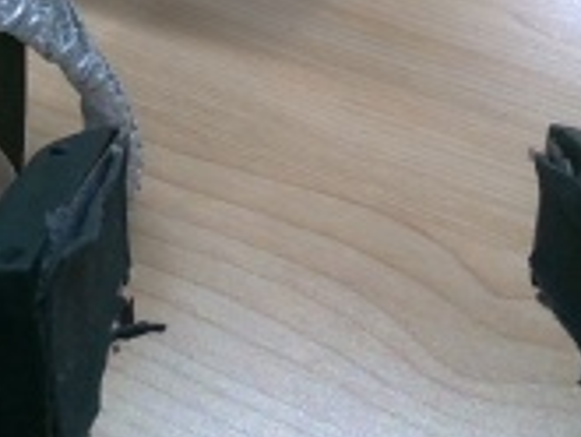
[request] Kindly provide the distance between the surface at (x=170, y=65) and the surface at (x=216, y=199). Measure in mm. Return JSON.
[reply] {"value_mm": 58}
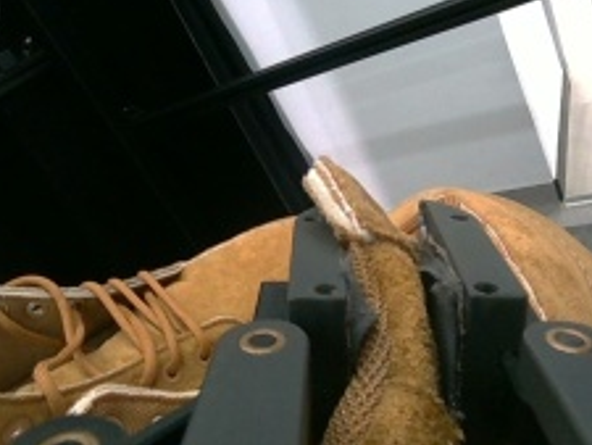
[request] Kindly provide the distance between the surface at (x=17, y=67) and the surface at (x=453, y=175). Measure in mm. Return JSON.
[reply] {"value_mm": 1201}
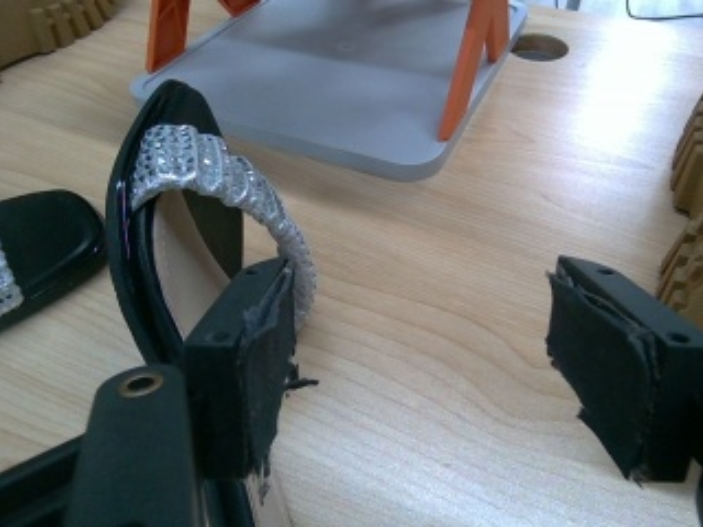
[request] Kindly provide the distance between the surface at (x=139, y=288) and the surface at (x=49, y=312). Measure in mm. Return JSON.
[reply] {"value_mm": 129}
